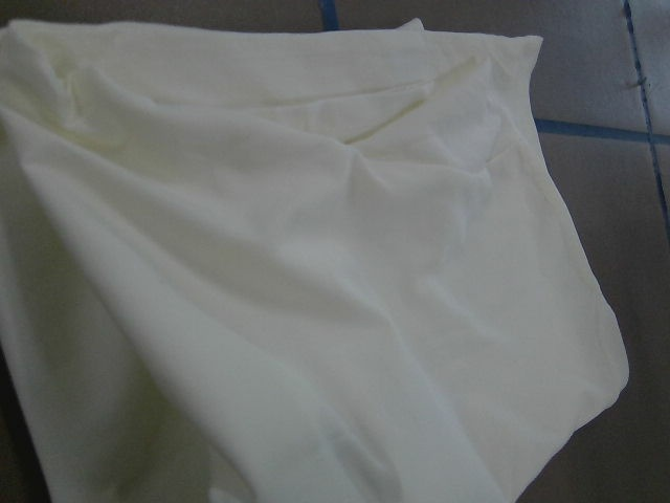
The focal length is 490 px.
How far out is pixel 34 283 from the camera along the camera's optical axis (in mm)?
150

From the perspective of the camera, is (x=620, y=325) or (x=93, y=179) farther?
(x=620, y=325)

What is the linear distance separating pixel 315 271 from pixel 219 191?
2.04 inches

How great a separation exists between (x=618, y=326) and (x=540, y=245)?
0.311ft

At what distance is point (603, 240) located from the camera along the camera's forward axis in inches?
15.59

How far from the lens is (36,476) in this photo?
148mm

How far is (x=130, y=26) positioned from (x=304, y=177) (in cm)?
8.5

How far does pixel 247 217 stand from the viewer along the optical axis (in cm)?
19.2

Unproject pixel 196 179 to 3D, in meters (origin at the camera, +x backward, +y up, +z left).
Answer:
(-0.184, 0.028, 0.053)

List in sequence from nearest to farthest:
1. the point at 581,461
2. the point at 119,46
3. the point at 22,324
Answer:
the point at 22,324
the point at 119,46
the point at 581,461

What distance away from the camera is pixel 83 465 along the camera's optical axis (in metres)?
0.15

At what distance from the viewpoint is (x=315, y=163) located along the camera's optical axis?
0.21 m

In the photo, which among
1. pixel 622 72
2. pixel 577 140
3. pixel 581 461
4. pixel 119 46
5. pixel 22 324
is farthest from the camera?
pixel 622 72

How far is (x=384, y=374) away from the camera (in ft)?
0.74

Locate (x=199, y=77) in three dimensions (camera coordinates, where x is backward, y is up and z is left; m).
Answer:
(-0.192, 0.070, 0.054)

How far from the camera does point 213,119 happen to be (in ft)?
0.61

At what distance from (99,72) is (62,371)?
9.9 cm

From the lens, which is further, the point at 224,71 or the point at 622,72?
the point at 622,72

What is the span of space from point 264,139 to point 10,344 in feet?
0.37

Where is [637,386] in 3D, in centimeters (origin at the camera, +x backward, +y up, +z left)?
(-39.9, -10.8, -24.8)

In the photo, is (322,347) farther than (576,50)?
No

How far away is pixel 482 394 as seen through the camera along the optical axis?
0.902ft

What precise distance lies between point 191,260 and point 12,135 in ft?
0.22
